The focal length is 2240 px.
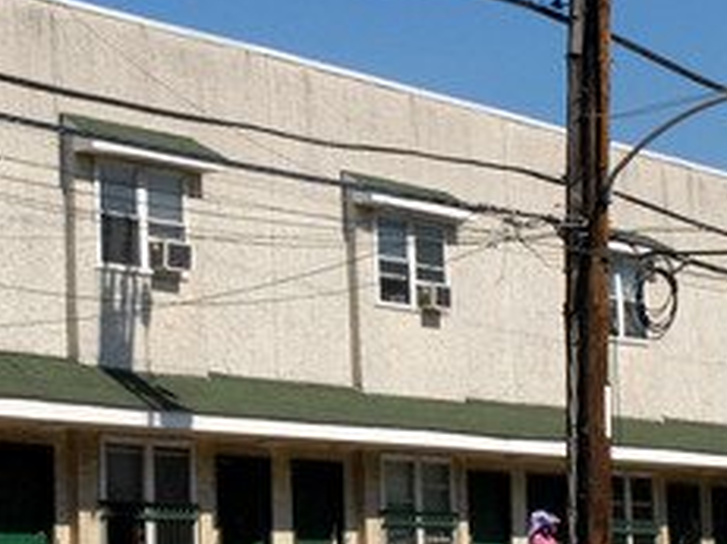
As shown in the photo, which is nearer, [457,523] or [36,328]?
[36,328]

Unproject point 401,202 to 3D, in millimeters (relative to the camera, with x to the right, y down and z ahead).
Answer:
(454, -830, 26839)

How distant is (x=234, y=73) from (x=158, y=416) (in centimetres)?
478

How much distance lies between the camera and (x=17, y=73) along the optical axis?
75.2ft

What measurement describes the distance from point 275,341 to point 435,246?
10.7ft

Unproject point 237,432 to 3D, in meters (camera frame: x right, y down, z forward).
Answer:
(-1.32, 1.68, 23.44)

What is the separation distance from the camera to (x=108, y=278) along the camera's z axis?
77.7 feet

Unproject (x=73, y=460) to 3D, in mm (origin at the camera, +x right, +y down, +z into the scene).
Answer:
(-2974, 1941, 23032)

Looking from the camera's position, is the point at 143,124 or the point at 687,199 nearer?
the point at 143,124

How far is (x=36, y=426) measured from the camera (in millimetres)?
22513

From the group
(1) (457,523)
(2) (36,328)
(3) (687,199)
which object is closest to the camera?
(2) (36,328)

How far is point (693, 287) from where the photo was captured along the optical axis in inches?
1294

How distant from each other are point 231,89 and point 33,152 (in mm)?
3048

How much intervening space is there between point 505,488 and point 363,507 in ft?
10.0

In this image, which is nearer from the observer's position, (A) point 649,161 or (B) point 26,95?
(B) point 26,95

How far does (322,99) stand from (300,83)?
417 millimetres

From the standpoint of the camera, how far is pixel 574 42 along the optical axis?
19587 mm

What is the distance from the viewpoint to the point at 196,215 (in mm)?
24746

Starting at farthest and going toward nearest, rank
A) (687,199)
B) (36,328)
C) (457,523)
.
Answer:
(687,199)
(457,523)
(36,328)

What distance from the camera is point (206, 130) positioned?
25133 mm

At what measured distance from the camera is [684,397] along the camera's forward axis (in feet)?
106

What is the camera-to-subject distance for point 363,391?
2649 cm

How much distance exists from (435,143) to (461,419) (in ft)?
12.1
